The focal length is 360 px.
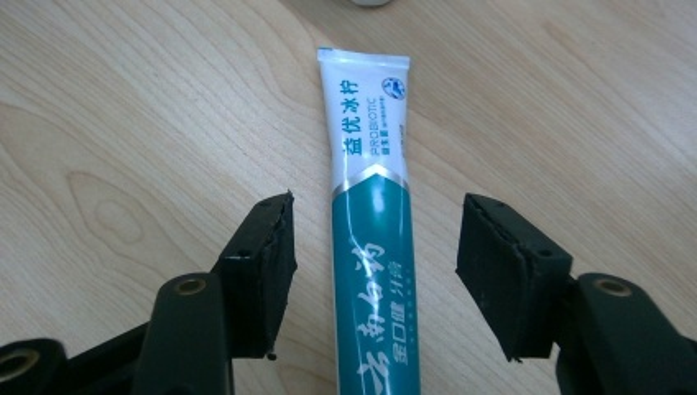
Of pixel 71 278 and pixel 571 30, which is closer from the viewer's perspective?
pixel 71 278

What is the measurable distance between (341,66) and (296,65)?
0.026 metres

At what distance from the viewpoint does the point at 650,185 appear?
18.2 cm

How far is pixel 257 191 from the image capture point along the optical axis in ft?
0.535

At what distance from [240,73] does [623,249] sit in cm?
20.6

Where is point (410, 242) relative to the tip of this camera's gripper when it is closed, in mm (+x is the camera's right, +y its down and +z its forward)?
(16, 12, 33)

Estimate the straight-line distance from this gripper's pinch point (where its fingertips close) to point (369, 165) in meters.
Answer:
0.042

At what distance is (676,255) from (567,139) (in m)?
0.076

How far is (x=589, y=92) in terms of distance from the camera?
0.191m

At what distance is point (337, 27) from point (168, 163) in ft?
0.358

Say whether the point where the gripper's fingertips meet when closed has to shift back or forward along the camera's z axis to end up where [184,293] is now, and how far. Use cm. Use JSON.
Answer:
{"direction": "back", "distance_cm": 4.7}

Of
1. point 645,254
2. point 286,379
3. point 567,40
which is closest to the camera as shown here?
point 286,379

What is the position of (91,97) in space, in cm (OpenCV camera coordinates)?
(-12.0, -4.7, 16.6)

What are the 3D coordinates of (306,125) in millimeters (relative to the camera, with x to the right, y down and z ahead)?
(-20, -34, 173)

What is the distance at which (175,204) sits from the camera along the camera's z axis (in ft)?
0.519

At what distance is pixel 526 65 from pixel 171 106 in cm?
18.4

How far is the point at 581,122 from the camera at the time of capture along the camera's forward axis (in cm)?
18.6

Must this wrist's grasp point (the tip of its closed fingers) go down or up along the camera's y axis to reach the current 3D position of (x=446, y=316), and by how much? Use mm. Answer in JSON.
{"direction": "down", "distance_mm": 46}

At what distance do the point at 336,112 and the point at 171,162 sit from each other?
0.078 metres

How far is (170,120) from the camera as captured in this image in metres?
0.167

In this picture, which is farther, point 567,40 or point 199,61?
point 567,40

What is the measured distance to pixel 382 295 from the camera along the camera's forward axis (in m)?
0.134

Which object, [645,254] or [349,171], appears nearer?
[349,171]

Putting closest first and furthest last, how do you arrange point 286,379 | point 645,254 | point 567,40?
point 286,379
point 645,254
point 567,40

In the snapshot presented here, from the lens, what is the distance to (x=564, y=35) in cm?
19.8

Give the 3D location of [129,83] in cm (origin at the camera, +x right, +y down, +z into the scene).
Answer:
(-10.5, -5.4, 17.0)

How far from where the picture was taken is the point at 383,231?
0.464 feet
